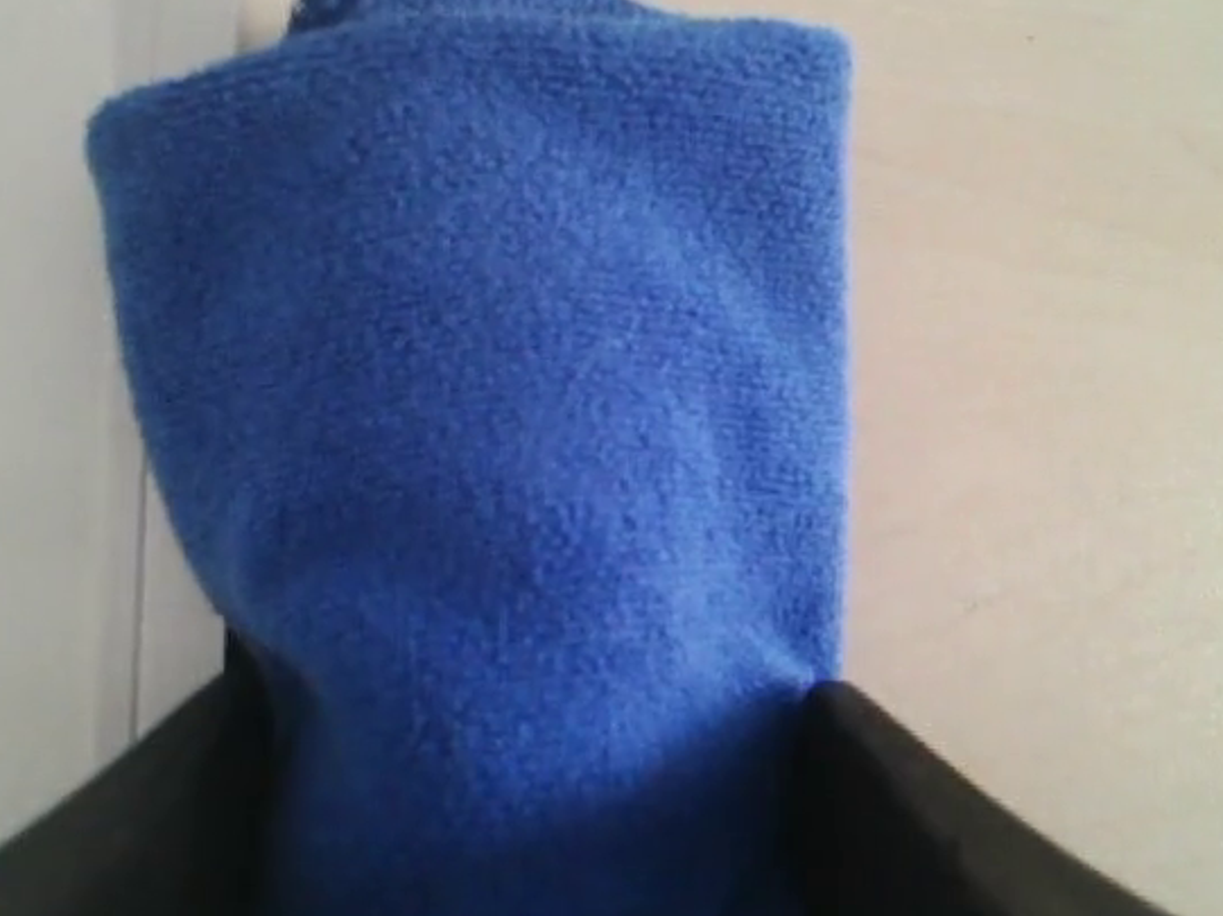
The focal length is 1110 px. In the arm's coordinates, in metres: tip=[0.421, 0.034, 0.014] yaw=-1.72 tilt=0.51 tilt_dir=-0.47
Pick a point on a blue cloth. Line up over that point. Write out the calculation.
Blue cloth: at (484, 349)
Where the gripper would land: (541, 755)
Error right in the picture: about -0.010 m
Error up in the picture: about 0.040 m
Picture right, in the arm's axes = (cos(yaw), sin(yaw)) = (cos(-1.72), sin(-1.72)) = (-0.149, -0.989)
Picture up, in the arm's axes = (-sin(yaw), cos(yaw)) = (0.989, -0.149)
Move = error right * picture right + error up * picture up = -0.010 * (-0.149, -0.989) + 0.040 * (0.989, -0.149) = (0.041, 0.004) m
New position = tip + move = (0.421, 0.034) + (0.041, 0.004) = (0.462, 0.038) m
Length of the move = sqrt(0.041^2 + 0.004^2) = 0.041 m
Already lined up (within 0.02 m)? 0.041 >= 0.02, so no
